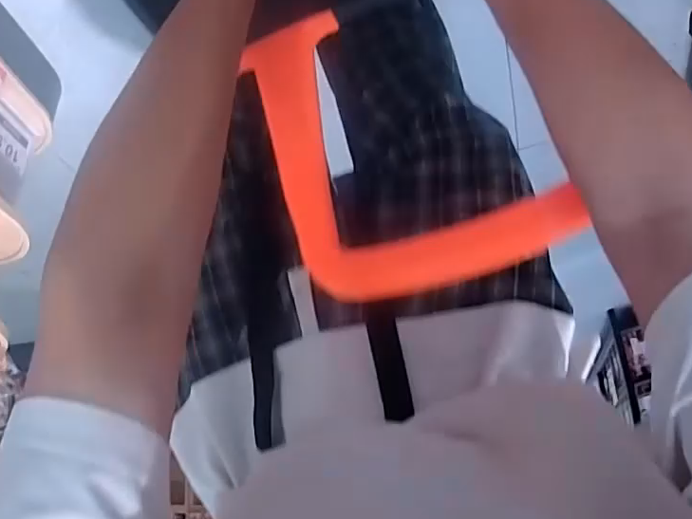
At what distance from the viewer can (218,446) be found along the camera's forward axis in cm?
49.0

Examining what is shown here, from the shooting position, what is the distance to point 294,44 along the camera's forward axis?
0.451 m

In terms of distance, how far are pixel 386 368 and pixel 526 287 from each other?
14.1 cm

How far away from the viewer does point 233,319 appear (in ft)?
1.773

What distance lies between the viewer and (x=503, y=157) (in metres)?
0.534

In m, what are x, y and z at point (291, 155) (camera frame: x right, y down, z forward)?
(-0.040, -0.076, 0.422)

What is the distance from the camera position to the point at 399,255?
1.242 ft

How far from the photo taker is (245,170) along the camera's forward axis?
0.585 m

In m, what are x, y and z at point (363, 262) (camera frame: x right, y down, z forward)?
(0.012, 0.002, 0.389)

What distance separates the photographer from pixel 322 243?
39.8 cm

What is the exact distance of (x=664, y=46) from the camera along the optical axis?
131.7 centimetres

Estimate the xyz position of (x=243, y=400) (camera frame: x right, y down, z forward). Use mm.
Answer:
(-84, 122, 493)

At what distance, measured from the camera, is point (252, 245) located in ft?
1.795
